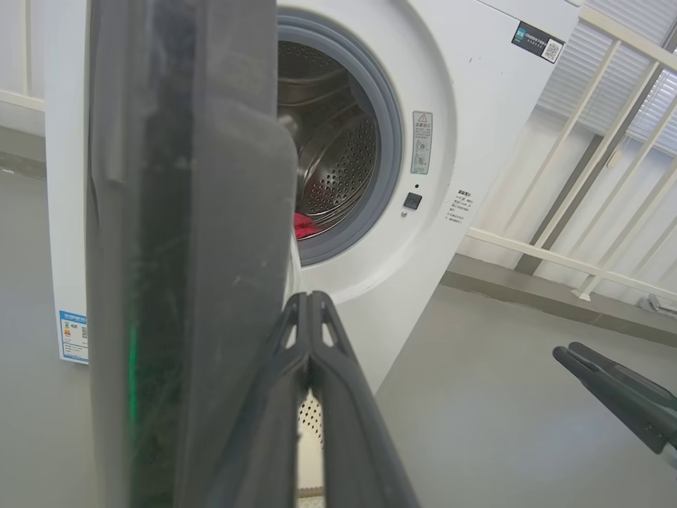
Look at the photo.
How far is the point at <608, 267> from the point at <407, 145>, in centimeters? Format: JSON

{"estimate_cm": 162.9}

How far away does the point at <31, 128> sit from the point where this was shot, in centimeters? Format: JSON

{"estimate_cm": 108.2}

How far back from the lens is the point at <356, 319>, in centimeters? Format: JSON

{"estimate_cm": 58.3}

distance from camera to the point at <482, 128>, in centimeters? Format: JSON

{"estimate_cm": 46.9}

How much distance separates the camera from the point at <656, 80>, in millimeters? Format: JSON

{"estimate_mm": 1244}

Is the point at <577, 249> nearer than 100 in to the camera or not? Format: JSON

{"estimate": true}

